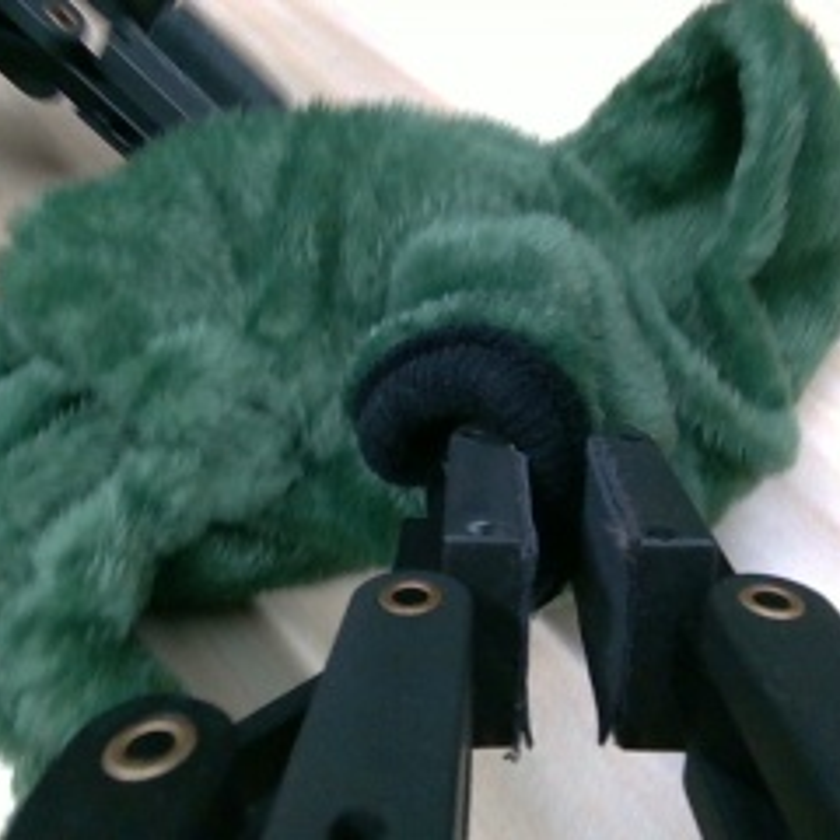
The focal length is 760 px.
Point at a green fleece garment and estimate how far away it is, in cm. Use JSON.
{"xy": [75, 446], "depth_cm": 14.1}
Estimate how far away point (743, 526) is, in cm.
16.5
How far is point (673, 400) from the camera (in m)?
0.13
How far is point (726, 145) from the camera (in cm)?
16.5
